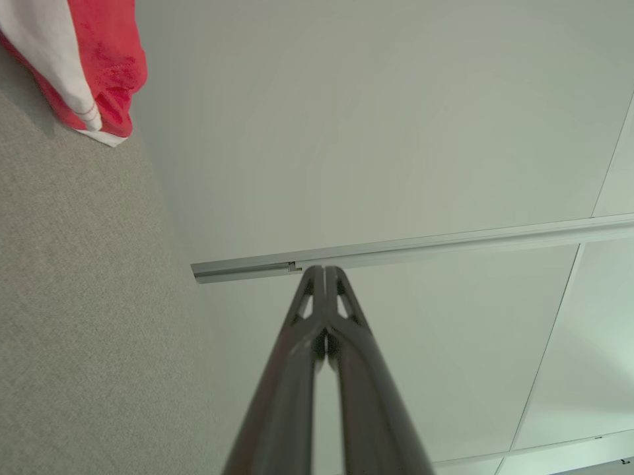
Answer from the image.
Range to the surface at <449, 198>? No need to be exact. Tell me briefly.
From the lens, the surface at <449, 198> is about 74 centimetres away.

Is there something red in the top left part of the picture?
Yes, there is a red and white piece of fabric there.

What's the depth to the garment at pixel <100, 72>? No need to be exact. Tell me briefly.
The estimated depth of the garment at pixel <100, 72> from the camera is 22 centimetres.

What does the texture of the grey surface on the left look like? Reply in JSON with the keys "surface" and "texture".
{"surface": "grey surface on the left", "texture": "finely speckled"}

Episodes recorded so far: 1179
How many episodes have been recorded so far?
So far, 1179 episodes have been recorded.

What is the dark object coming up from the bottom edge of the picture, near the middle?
a gripper with two fingers

